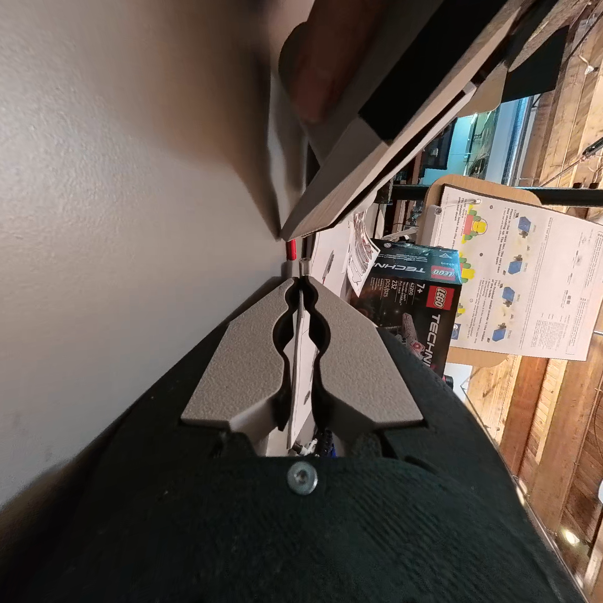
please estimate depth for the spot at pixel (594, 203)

69.6 cm

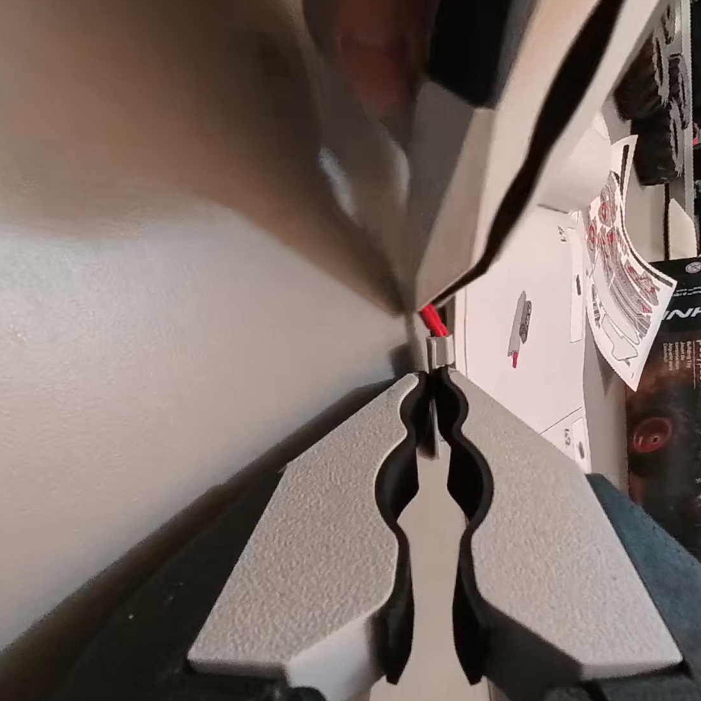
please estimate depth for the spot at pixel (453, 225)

11.7 cm

